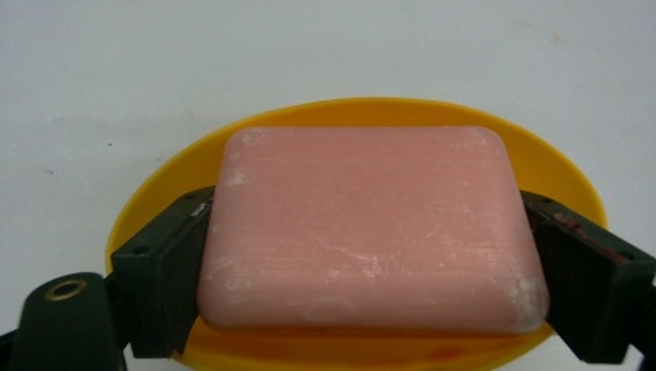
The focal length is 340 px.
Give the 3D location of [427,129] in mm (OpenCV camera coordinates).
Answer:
(24, -14, 82)

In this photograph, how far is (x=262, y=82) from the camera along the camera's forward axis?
0.551 ft

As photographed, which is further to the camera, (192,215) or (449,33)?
(449,33)

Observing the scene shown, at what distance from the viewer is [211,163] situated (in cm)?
8.3

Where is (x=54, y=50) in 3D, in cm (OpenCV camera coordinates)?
(-13.9, -6.9, 17.0)

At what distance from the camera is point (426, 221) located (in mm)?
72

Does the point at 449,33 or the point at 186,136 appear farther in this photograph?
the point at 449,33

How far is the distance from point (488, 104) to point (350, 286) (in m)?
0.142

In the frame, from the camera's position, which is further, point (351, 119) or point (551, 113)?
point (551, 113)

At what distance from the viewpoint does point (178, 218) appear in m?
0.074

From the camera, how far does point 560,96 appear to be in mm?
173

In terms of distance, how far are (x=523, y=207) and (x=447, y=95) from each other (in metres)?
0.108

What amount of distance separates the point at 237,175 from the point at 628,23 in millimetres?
245

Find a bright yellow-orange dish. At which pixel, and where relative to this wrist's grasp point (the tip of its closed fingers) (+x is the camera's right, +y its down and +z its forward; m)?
(559, 173), offset (0.057, -0.011, -0.018)

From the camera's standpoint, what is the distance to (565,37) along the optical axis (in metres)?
0.188

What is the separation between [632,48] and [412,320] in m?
0.222

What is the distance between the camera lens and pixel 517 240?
0.070m

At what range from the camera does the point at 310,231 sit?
0.233 feet
